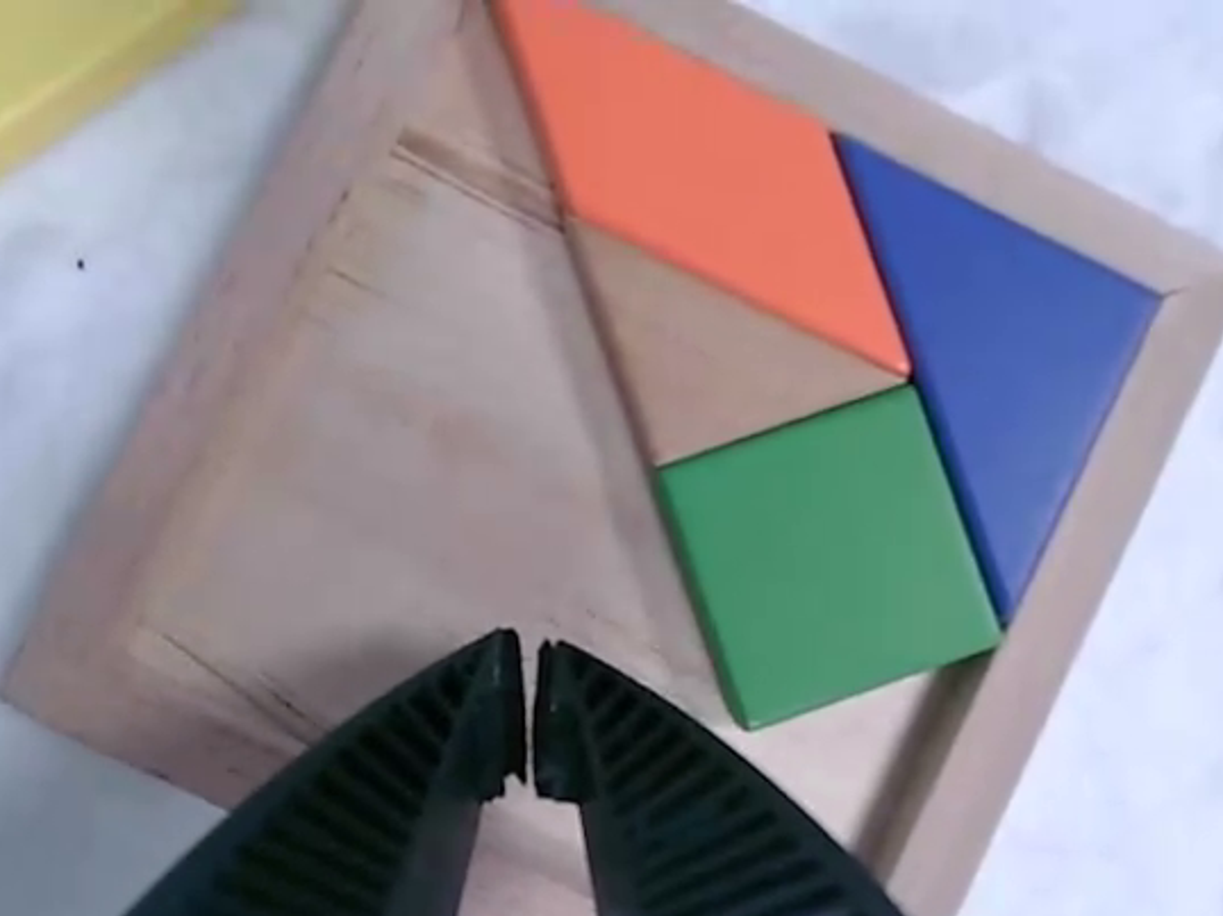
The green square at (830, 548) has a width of 35 mm.
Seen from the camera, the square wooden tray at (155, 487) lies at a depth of 135 mm.
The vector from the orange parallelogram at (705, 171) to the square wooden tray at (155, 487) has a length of 82 mm.
